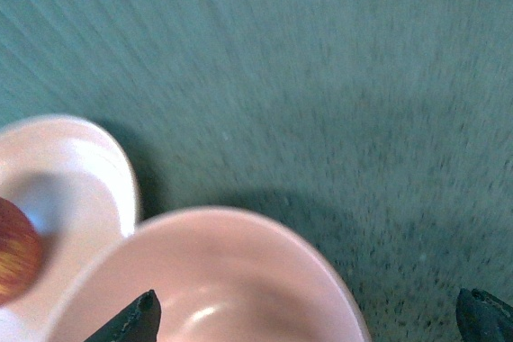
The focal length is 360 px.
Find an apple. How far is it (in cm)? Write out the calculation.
Location: (3, 255)
Opposite edges: (11, 202), (11, 301)
Apparent size = 301 - 202 = 99 px
True size ≈ 5.9 cm
Depth = focal length · true size / apparent size = 360 · 5.9 / 99 = 21.5 cm
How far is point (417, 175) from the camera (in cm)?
18.5
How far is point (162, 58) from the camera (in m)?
0.280
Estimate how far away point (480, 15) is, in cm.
20.8
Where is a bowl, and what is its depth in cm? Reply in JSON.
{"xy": [278, 295], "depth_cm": 17.3}
